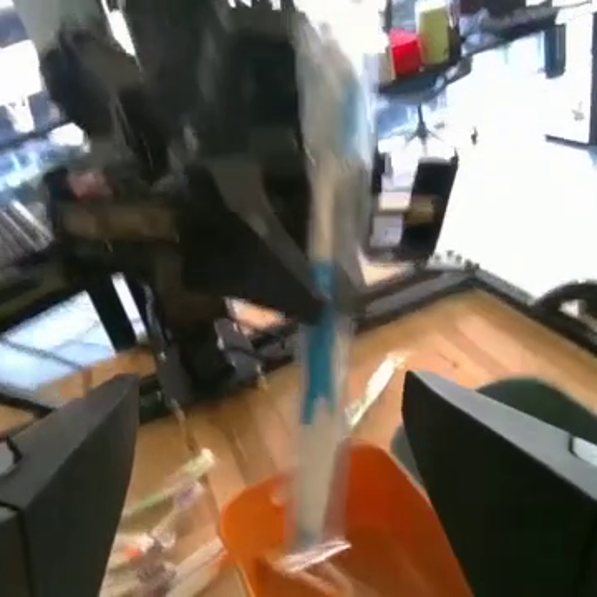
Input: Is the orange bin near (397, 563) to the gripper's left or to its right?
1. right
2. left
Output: 1.
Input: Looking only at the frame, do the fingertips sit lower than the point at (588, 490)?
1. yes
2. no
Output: 2.
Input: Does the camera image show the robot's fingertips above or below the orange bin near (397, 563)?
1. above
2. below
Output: 1.
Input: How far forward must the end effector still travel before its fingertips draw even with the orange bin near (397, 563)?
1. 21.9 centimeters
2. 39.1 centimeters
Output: 1.
